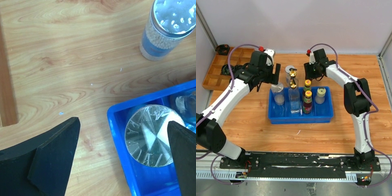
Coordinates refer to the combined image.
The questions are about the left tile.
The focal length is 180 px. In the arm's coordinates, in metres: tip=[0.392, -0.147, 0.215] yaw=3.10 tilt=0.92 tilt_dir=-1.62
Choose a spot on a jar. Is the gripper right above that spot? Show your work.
Jar: at (150, 136)
Where the gripper would land: (123, 114)
Error right in the picture ≈ 0.030 m
Error up in the picture ≈ -0.020 m
Picture right, in the arm's axes = (cos(yaw), sin(yaw)) = (cos(3.10), sin(3.10)) = (-0.999, 0.042)
Picture up, in the arm's axes = (-sin(yaw), cos(yaw)) = (-0.042, -0.999)
Move = error right * picture right + error up * picture up = 0.030 * (-0.999, 0.042) + (-0.020) * (-0.042, -0.999) = (-0.029, 0.021) m
Goal = tip + move = (0.392, -0.147) + (-0.029, 0.021) = (0.363, -0.126) m
Length of the move = sqrt((-0.029)^2 + 0.021^2) = 0.036 m
Lined up (within 0.02 m)? 0.036 >= 0.02, so no
